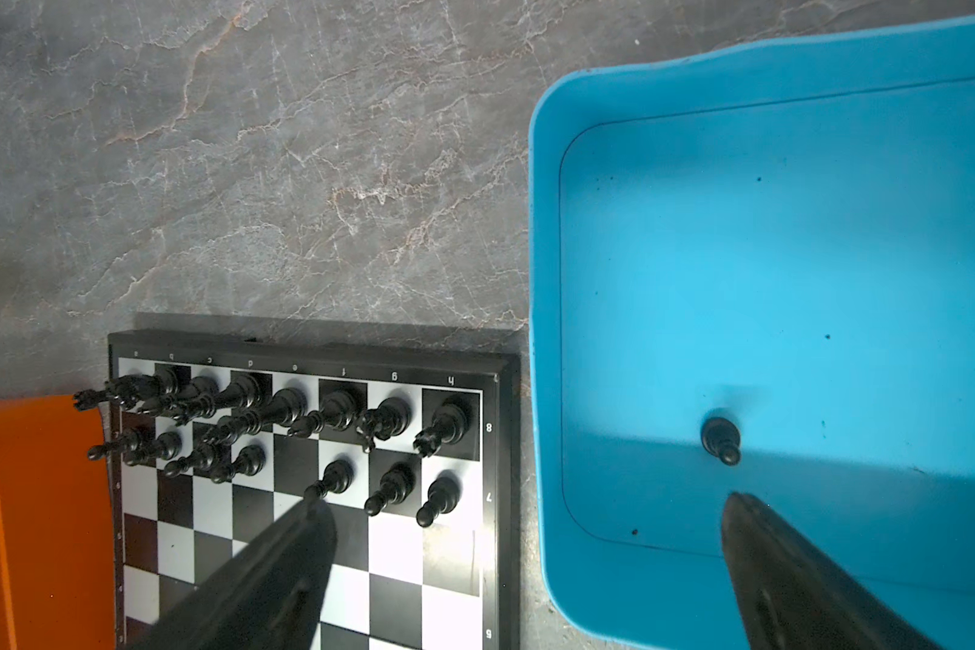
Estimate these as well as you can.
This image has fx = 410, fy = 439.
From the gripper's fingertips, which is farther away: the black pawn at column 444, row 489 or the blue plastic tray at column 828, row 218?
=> The blue plastic tray.
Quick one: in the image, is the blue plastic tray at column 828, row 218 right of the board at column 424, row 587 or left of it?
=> Right.
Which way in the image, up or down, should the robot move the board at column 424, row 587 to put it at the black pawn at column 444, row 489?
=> Up.
